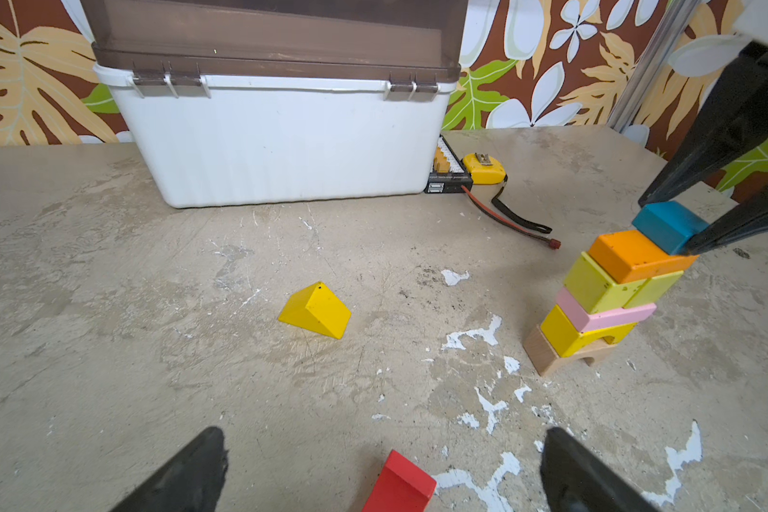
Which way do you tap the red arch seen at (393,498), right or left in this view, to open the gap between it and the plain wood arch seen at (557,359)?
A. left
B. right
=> A
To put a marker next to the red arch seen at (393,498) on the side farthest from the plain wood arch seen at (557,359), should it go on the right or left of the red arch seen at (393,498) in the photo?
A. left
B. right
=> A
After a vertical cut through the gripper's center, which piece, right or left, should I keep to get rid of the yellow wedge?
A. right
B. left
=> A
